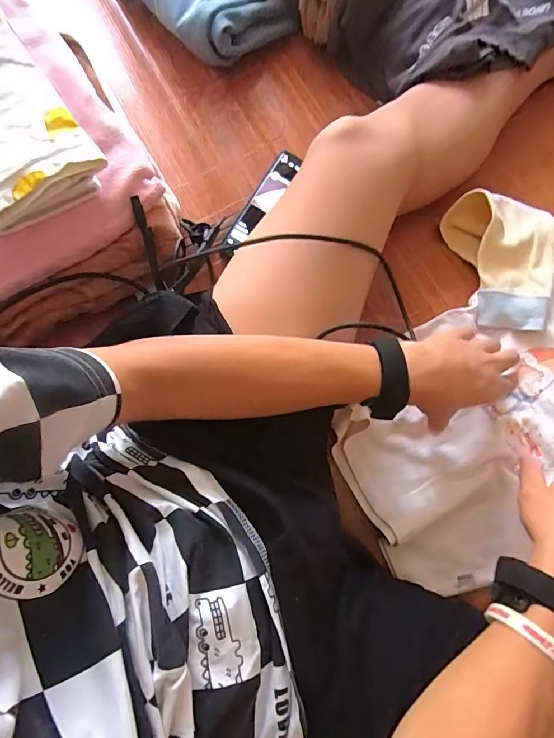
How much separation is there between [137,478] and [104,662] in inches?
5.25

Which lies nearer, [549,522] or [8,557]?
[8,557]

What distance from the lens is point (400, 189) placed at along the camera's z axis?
48.2 cm

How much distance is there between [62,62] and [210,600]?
0.579 meters

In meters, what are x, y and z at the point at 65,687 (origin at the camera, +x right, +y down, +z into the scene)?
(-0.137, 0.207, 0.237)

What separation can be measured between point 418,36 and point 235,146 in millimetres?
259

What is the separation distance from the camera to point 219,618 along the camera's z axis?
0.956 feet

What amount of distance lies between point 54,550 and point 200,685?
0.471 feet

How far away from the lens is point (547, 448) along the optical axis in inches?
20.40

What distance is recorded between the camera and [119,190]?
455mm

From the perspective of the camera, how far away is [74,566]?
0.279 metres

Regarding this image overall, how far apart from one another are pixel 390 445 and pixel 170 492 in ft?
0.934

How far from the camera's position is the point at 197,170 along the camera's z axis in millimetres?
621

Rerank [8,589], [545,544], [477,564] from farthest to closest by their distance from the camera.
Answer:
1. [477,564]
2. [545,544]
3. [8,589]

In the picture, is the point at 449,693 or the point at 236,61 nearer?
the point at 449,693

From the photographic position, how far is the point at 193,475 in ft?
1.151

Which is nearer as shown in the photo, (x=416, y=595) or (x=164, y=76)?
(x=416, y=595)

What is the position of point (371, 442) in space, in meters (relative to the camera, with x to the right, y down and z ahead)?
(0.107, 0.094, 0.506)

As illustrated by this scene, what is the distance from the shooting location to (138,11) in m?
0.675

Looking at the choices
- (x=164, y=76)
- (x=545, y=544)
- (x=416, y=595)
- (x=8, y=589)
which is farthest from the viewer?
(x=164, y=76)

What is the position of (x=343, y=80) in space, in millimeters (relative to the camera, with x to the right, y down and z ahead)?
(87, -406, 663)

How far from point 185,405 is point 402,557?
0.324 m

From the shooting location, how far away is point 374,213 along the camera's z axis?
480 mm
